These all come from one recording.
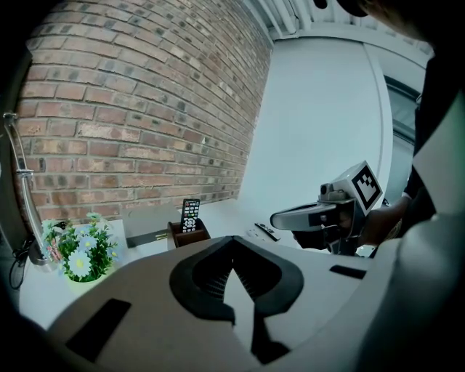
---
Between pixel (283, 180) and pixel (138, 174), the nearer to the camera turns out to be pixel (138, 174).
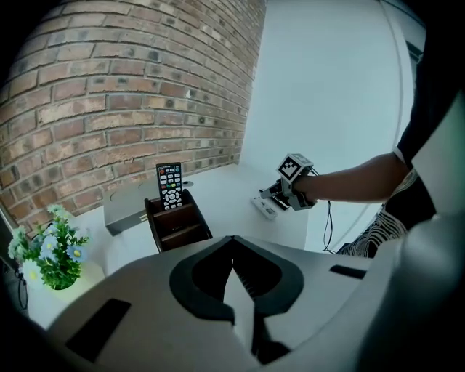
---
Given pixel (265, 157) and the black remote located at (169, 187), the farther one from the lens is pixel (265, 157).
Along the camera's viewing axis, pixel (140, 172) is 14 inches out.
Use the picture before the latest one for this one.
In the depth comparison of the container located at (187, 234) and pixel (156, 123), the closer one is the container located at (187, 234).
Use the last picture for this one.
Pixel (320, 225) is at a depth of 26 inches.
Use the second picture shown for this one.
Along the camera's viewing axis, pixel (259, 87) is 26 inches out.
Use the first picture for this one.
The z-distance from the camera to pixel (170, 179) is 20 inches.
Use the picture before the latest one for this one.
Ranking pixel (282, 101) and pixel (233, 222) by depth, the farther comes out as pixel (282, 101).
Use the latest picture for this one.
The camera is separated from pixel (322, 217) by 25 inches.
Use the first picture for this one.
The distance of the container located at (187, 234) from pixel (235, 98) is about 33 inches.
